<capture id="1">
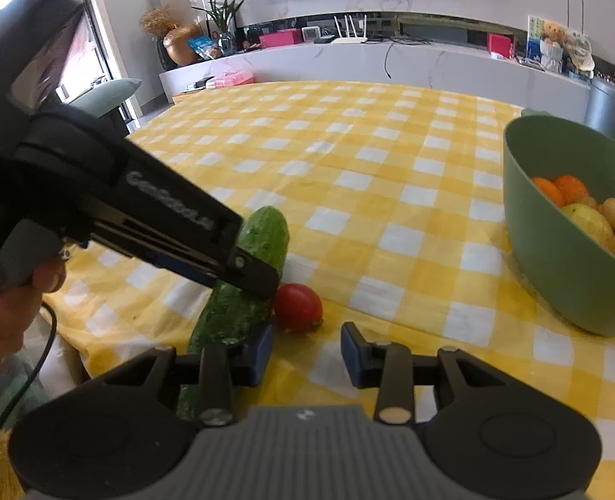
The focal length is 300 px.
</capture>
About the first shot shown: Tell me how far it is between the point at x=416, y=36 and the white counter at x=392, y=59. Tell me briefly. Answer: Around 13.6 inches, point to point.
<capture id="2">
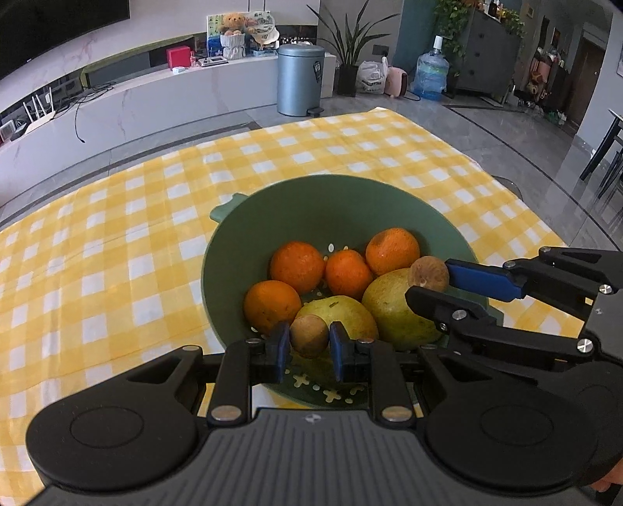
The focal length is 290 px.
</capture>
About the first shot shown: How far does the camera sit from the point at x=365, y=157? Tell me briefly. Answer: Somewhere near 12.1 inches.
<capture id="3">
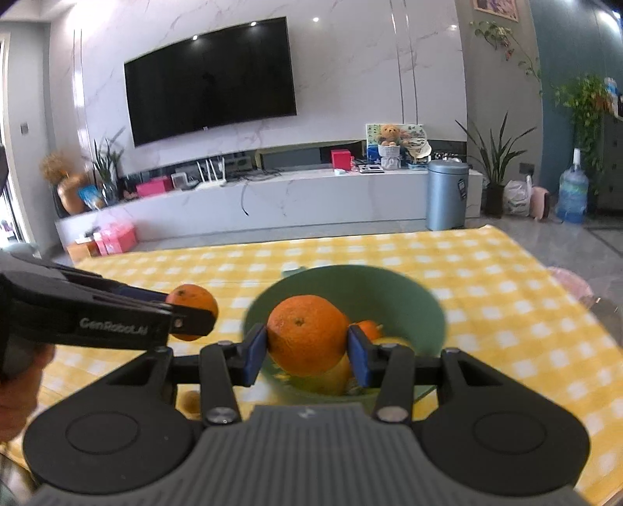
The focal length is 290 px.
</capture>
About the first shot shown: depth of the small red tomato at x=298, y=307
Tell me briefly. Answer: It's about 6.5 inches away.
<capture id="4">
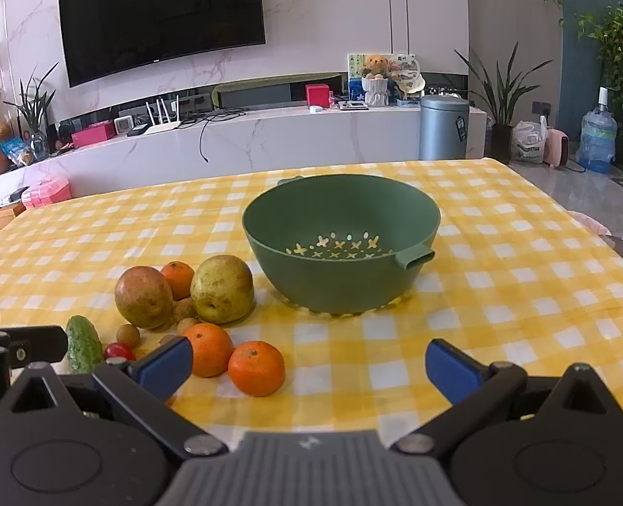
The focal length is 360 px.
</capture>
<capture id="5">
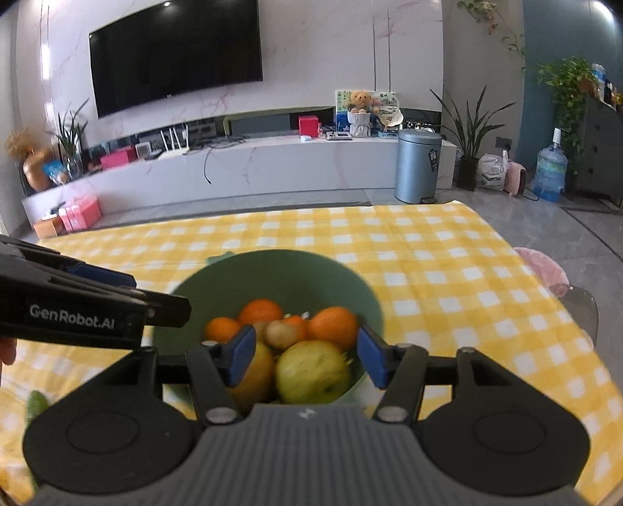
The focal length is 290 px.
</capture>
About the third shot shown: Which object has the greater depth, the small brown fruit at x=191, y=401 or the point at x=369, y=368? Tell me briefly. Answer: the small brown fruit at x=191, y=401
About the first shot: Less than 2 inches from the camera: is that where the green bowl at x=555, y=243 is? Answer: no
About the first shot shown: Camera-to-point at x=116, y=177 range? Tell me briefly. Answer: Looks like 2.9 inches.
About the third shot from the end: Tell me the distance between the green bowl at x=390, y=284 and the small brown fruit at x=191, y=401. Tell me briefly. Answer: Approximately 10.1 inches.
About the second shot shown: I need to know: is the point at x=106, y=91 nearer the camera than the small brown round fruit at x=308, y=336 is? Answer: no
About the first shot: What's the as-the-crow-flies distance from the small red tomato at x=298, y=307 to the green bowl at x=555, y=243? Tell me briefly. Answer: Around 5.7 inches, point to point.
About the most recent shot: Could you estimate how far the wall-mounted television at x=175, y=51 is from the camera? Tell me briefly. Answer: 51.3 inches or so.
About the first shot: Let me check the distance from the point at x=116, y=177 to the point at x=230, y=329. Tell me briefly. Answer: It comes to 3.8 inches.
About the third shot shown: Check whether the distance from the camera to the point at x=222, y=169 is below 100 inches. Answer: yes
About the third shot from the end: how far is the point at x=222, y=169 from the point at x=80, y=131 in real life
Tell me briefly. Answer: roughly 57.0 inches
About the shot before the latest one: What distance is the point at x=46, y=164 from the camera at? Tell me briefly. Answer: 67.8 inches.
